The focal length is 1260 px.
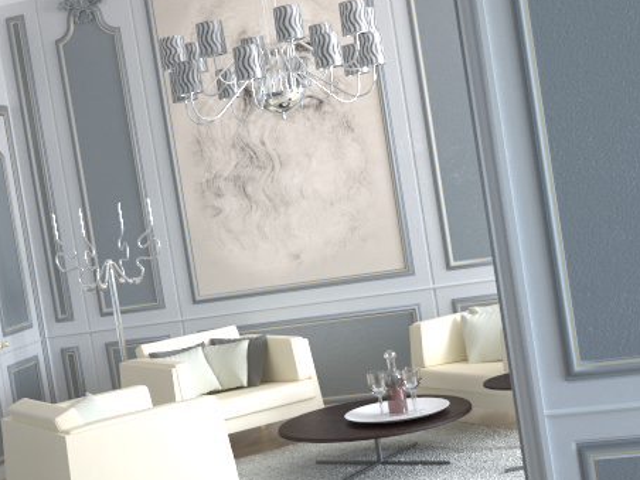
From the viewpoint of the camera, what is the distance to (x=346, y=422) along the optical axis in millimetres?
5678

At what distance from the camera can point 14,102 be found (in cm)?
739

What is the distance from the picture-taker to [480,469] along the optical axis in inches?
213

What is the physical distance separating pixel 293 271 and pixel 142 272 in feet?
2.90

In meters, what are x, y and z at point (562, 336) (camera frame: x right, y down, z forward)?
(0.60, 0.24, 3.20)

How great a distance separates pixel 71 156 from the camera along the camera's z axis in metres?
7.33

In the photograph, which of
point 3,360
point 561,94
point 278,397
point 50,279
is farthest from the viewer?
point 50,279

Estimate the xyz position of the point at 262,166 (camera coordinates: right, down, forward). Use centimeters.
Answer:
(-33, -41, 709)

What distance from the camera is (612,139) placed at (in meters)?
3.14

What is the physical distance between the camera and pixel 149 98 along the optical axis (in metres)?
7.20

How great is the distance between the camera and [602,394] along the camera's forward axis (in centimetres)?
319

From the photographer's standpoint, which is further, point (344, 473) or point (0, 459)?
point (0, 459)

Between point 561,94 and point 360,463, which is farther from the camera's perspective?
point 360,463

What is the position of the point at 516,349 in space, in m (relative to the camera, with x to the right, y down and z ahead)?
(0.49, 0.28, 3.24)

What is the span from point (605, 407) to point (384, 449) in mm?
2949

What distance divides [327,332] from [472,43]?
4.03 m

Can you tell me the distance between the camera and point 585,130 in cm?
315

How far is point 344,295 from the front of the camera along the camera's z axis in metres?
7.05

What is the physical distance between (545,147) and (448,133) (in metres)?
3.71

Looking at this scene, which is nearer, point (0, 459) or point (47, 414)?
point (47, 414)

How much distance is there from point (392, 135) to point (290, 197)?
2.18 feet

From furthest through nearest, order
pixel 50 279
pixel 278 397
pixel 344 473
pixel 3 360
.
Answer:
pixel 50 279 → pixel 3 360 → pixel 278 397 → pixel 344 473

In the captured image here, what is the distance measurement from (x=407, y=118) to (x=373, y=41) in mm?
1451
